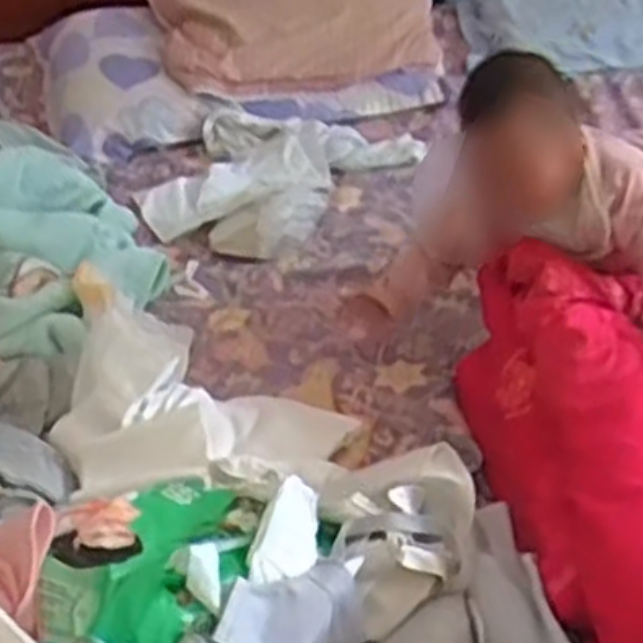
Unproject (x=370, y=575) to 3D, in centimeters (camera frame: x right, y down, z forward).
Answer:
(5.0, 26.1, 114.3)

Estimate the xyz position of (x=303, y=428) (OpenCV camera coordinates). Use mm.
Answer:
(-23, 137, 1426)

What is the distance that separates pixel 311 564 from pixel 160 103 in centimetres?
100.5

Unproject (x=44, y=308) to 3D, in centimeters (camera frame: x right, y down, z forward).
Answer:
(-37.1, -1.8, 149.2)

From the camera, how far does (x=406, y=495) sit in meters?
1.188

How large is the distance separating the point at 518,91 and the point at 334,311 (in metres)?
0.473

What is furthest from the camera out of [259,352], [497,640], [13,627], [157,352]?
[259,352]

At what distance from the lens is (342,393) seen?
1.516 m

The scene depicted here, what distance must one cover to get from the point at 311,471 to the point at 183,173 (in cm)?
72.4

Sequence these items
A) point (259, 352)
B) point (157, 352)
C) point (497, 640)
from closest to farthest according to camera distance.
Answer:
point (497, 640), point (157, 352), point (259, 352)

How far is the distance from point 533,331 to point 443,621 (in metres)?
0.376

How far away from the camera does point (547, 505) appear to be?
3.826 ft

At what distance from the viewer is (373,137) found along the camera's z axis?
1904 millimetres

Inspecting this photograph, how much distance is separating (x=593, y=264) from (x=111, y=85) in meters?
0.849

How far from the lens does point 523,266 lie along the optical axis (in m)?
1.413

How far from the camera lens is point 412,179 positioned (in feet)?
6.125

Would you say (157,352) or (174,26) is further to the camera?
(174,26)

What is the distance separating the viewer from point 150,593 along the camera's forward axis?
1.005m

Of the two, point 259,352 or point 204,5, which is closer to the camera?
point 259,352

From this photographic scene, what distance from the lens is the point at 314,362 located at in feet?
5.270

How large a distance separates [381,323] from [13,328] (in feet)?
1.703

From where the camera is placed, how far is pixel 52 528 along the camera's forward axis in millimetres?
1058

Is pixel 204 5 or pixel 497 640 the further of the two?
pixel 204 5
